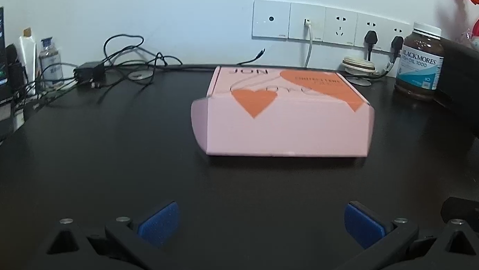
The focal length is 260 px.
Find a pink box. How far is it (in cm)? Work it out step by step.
Pixel: (284, 113)
Opposite edges: (191, 110), (374, 114)
Span in the image = √((374 - 191)² + (114 - 110)²) = 183 px
Actual span ≈ 20.1 cm
Depth = focal length · actual span / span in the image = 260 · 20.1 / 183 = 28.6 cm
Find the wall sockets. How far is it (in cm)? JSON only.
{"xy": [331, 24], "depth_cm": 57.6}
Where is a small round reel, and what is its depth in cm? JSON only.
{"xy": [358, 66], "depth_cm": 56.6}
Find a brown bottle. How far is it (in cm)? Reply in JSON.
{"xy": [419, 62], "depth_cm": 44.6}
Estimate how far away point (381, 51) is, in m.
0.61
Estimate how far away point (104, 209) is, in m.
0.19
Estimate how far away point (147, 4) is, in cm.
52.4
